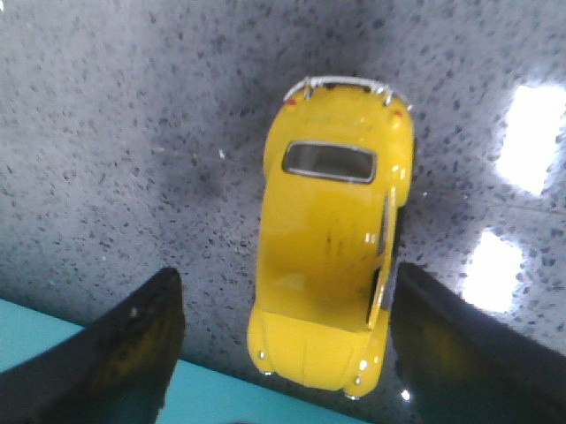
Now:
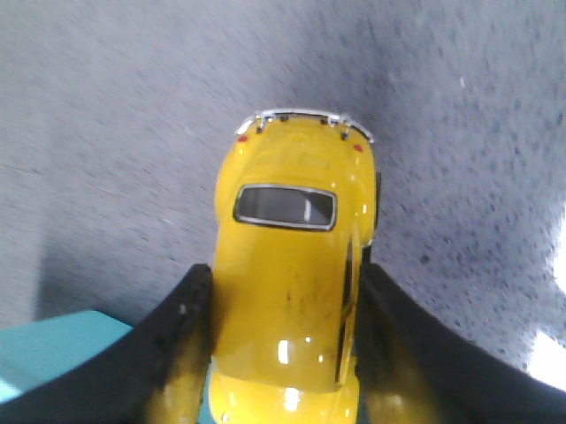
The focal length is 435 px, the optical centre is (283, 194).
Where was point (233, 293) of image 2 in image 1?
moved
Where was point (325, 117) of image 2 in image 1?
moved
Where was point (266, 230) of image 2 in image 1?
moved
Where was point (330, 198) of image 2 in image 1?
moved
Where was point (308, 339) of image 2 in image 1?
moved
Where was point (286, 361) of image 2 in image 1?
moved
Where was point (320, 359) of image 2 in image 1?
moved
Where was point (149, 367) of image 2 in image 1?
on the gripper
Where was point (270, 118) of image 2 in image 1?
moved
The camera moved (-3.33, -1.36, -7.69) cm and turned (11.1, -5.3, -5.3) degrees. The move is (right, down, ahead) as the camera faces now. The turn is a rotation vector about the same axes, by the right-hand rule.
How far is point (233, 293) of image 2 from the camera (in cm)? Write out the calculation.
Same point in image 1: it moved, so can't triangulate
Depth by eye ≈ 10.2 cm
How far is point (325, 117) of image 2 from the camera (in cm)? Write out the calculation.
Same point in image 1: it moved, so can't triangulate
Depth by eye ≈ 12.4 cm
